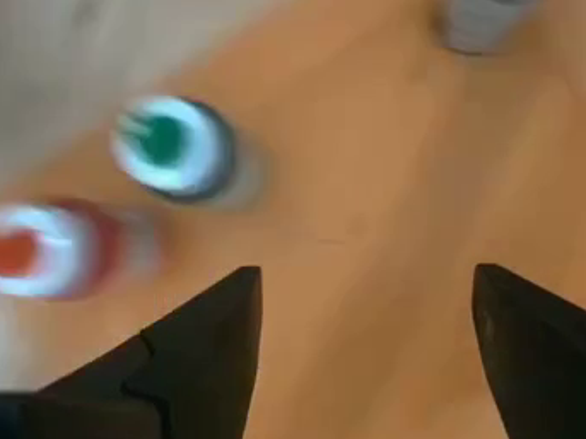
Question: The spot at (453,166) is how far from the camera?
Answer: Maybe 25.4 centimeters.

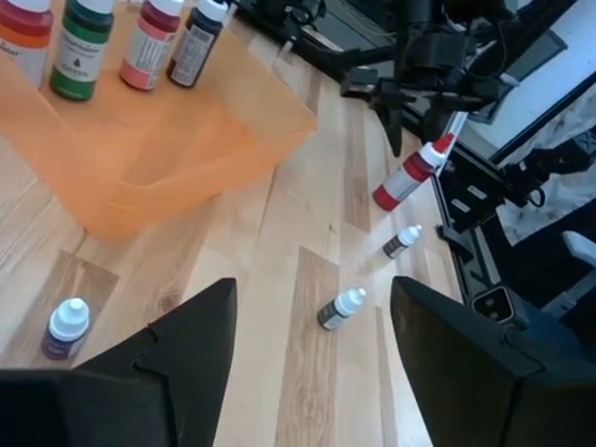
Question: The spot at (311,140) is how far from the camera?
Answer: Maybe 54.2 centimeters.

